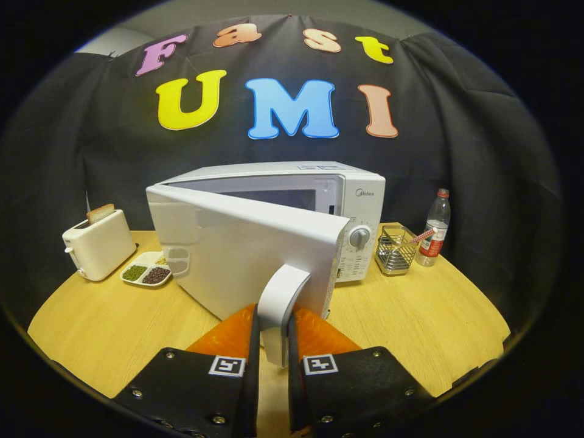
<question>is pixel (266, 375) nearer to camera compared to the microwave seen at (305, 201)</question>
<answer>Yep.</answer>
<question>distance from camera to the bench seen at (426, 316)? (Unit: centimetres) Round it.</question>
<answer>26 cm.</answer>
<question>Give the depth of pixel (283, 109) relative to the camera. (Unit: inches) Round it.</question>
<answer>25 in.</answer>
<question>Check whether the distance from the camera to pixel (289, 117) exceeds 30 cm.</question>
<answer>Yep.</answer>
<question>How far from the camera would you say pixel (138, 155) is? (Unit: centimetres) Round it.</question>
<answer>60 cm.</answer>
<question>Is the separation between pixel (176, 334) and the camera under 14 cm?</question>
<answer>Nope.</answer>
